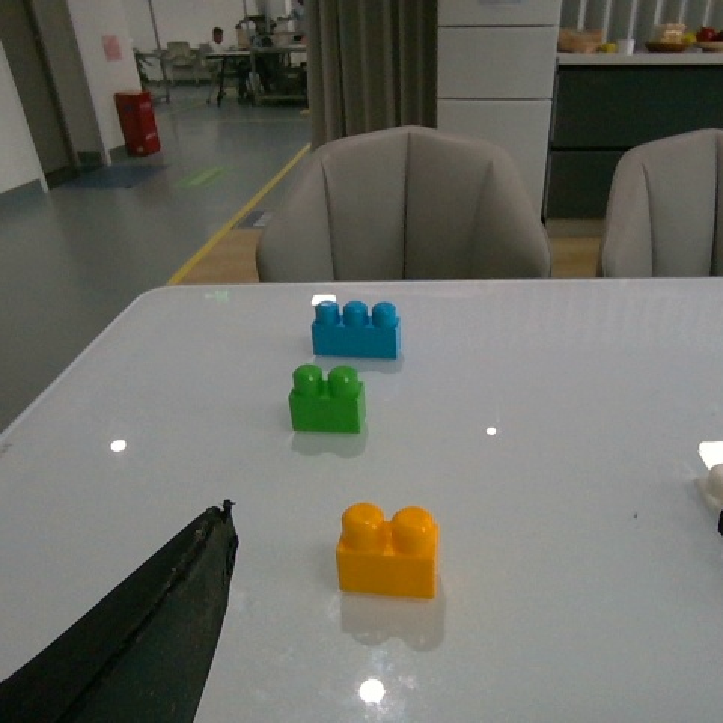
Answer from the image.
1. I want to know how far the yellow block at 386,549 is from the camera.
It's roughly 37.9 cm from the lens.
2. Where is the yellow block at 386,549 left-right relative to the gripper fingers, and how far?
Just about 2.2 cm to the left.
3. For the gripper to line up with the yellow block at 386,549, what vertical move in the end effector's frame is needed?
Target offset 21.8 cm down.
